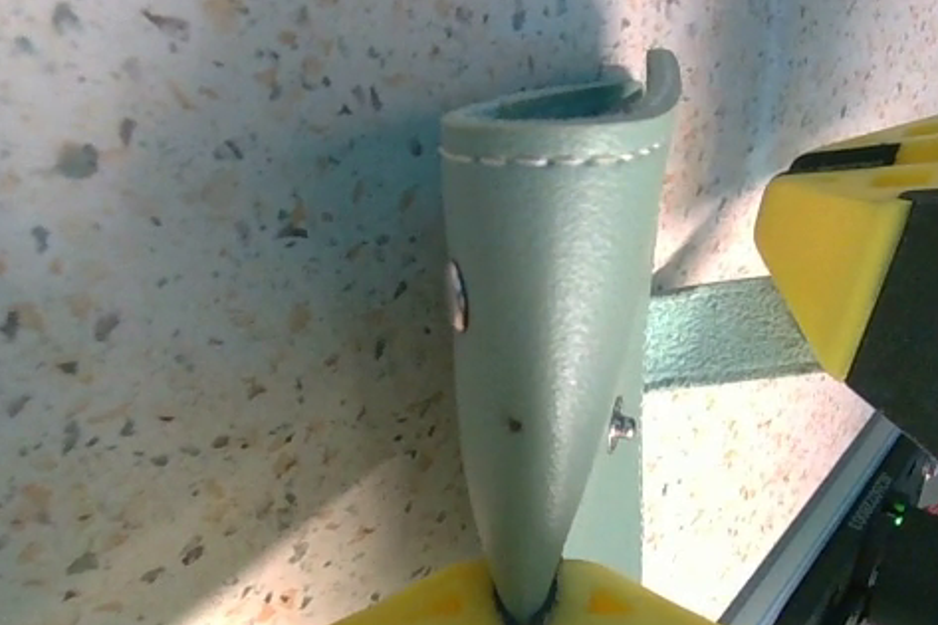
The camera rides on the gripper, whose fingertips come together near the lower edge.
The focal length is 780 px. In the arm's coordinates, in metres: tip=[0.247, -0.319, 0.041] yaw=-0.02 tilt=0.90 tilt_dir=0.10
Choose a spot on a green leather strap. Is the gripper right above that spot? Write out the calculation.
Green leather strap: pixel (724, 336)
Going straight down, the gripper lands at: (362, 513)
Gap right in the picture ≈ 0.077 m
Gap up in the picture ≈ 0.008 m
Picture right, in the arm's axes = (cos(yaw), sin(yaw)) = (cos(-0.02), sin(-0.02)) = (1.000, -0.020)
Picture up, in the arm's axes = (-sin(yaw), cos(yaw)) = (0.020, 1.000)
Move = gap right × picture right + gap up × picture up = 0.077 × (1.000, -0.020) + 0.008 × (0.020, 1.000) = (0.077, 0.006) m
Target = tip + move = (0.247, -0.319) + (0.077, 0.006) = (0.324, -0.313) m
Length of the move = √(0.077² + 0.006²) = 0.077 m
Lined up (within 0.02 m)? 0.077 ≥ 0.02, so no
